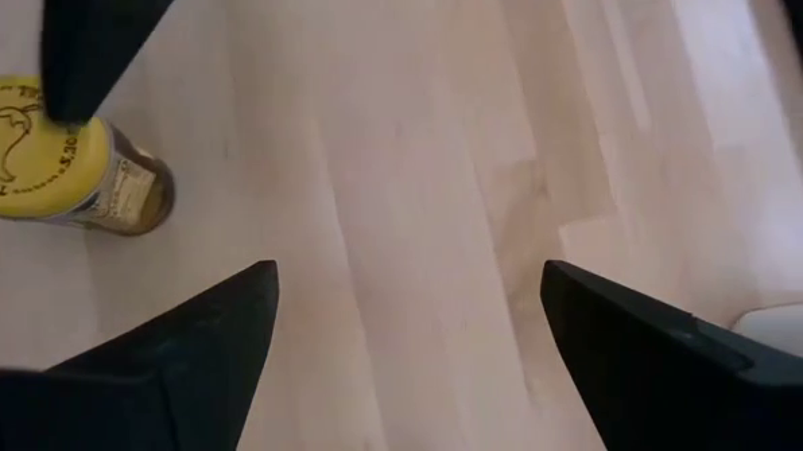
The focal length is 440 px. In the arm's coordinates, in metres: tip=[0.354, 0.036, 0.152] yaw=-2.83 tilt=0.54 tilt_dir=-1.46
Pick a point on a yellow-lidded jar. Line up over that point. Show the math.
Yellow-lidded jar: at (35, 170)
Where the gripper would land: (357, 285)
Gap right in the image ≈ -0.115 m
Gap up in the image ≈ 0.036 m
Image right, in the arm's axes = (cos(yaw), sin(yaw)) = (cos(-2.83), sin(-2.83)) = (-0.952, -0.307)
Image up, in the arm's axes = (-sin(yaw), cos(yaw)) = (0.307, -0.952)
Move = gap right × image right + gap up × image up = -0.115 × (-0.952, -0.307) + 0.036 × (0.307, -0.952) = (0.121, 0.001) m
New position = tip + move = (0.354, 0.036) + (0.121, 0.001) = (0.475, 0.037) m
Distance to move = √(0.121² + 0.001²) = 0.121 m
Lined up before the move (within 0.02 m)? 0.121 ≥ 0.02, so no
